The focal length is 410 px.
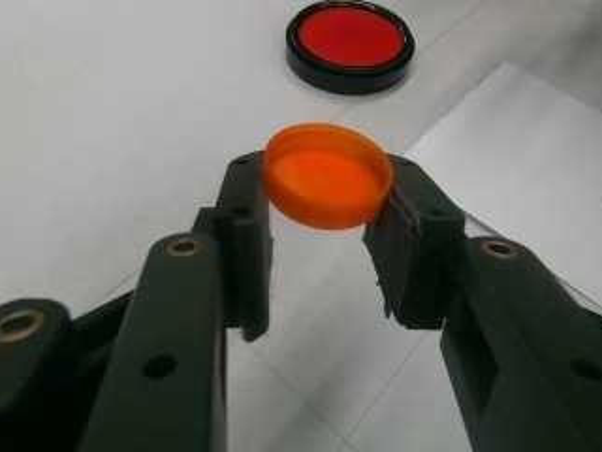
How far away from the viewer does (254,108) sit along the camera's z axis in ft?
0.66

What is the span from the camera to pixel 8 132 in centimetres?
18.2

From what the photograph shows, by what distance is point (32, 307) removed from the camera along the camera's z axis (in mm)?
61

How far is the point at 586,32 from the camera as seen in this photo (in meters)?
0.26

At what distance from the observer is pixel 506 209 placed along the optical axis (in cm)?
17.6

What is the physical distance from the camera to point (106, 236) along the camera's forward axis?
0.16 meters

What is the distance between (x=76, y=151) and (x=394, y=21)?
17.8 cm

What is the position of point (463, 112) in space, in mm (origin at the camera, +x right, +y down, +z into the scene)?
(83, -58, 208)

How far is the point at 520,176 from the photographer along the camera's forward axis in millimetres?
187

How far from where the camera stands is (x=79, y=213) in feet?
0.53

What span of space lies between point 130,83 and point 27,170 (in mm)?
67

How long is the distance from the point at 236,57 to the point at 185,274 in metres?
0.19

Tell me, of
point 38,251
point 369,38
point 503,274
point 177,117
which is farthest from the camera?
point 369,38

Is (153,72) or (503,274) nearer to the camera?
(503,274)

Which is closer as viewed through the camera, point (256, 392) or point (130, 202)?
point (256, 392)

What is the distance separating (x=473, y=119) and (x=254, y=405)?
0.17m

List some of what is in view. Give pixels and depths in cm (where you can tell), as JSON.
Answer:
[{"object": "orange cap", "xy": [328, 176]}, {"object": "disc", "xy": [350, 46], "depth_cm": 21.5}]

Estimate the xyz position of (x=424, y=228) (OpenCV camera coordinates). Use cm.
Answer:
(2.4, 0.1, 7.9)
